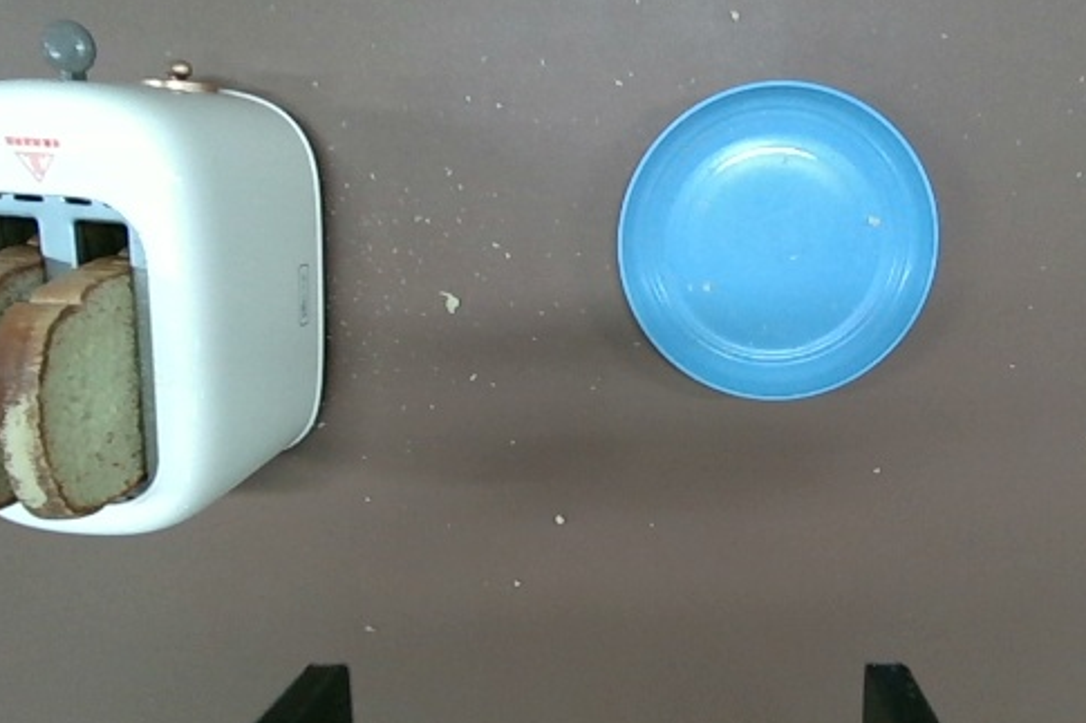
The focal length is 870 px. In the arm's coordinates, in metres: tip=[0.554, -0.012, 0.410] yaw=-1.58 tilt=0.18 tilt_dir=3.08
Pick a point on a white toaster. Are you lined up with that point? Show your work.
White toaster: pixel (189, 303)
Spot straight below the gripper: (655, 284)
Offset right in the picture ≈ -0.218 m
Offset up in the picture ≈ 0.022 m, after correcting for the viewing angle (in raw pixels, the point is below the landing spot)
Picture right, in the arm's axes = (cos(yaw), sin(yaw)) = (cos(-1.58), sin(-1.58)) = (-0.009, -1.000)
Picture up, in the arm's axes = (-sin(yaw), cos(yaw)) = (1.000, -0.009)
Move = offset right * picture right + offset up * picture up = -0.218 * (-0.009, -1.000) + 0.022 * (1.000, -0.009) = (0.024, 0.218) m
Goal = tip + move = (0.554, -0.012) + (0.024, 0.218) = (0.578, 0.206) m
Distance to move = sqrt(0.024^2 + 0.218^2) = 0.219 m
Lined up (within 0.02 m)? 0.219 >= 0.02, so no
